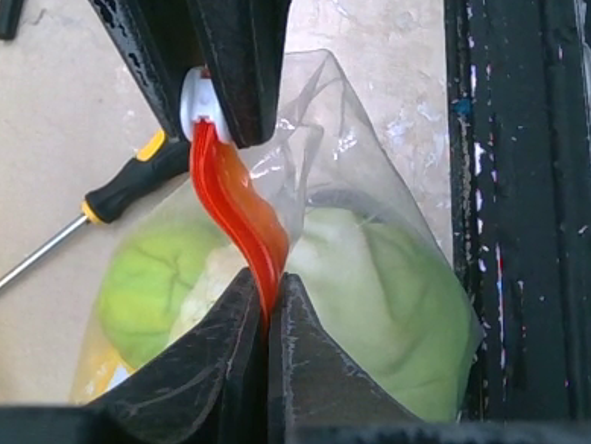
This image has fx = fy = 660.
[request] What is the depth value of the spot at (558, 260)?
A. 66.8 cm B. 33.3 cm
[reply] B
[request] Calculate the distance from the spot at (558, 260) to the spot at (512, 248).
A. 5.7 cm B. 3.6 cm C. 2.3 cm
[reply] C
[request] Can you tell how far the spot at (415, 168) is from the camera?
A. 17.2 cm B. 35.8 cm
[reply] B
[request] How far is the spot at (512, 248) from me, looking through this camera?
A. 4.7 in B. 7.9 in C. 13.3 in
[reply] C
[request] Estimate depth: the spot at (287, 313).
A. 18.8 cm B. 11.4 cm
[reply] B
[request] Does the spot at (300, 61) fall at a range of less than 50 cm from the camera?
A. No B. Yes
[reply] B
